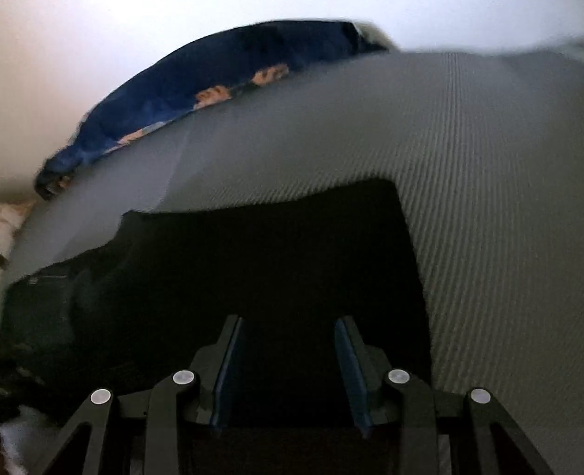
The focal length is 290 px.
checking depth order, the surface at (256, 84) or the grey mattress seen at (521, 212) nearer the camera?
the grey mattress seen at (521, 212)
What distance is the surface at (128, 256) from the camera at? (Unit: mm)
~233 millimetres
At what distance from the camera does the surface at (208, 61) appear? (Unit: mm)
~372 millimetres
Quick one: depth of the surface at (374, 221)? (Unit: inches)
~7.5 inches
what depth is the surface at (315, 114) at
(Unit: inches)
~12.4 inches
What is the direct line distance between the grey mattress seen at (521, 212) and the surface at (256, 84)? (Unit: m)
~0.395 metres
